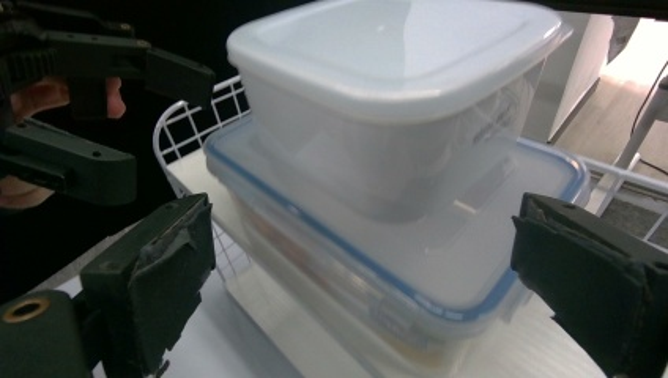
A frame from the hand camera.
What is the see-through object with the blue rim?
a plastic storage container
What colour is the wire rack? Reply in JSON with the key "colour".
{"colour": "white"}
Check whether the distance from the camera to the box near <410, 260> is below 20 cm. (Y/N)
Y
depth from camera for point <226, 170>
20.2 cm.
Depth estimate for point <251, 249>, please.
Close to 23.9 cm.
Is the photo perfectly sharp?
No, it looks somewhat soft and blurry.
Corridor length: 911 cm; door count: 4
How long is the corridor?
The corridor is 911 cm long.
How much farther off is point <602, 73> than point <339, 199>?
Point <602, 73> is farther by 182.8 cm.
